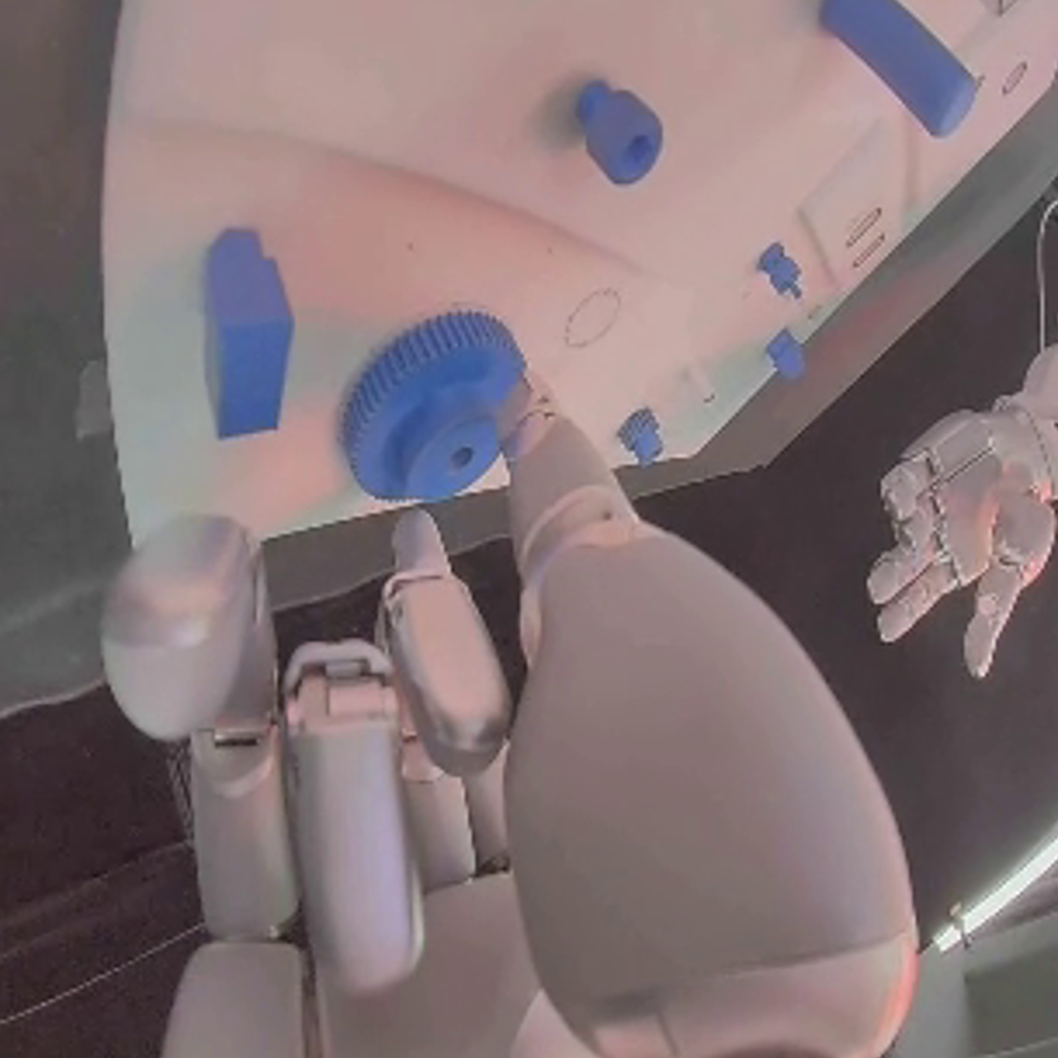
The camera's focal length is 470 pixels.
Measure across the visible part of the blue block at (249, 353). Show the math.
Actual span ≈ 3.1 cm
Edge pixels: (249, 230), (249, 435)
Span in pixels = 435 - 230 = 205 px
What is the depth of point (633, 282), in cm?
14.9
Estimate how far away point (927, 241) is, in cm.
27.0
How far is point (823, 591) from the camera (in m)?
0.91
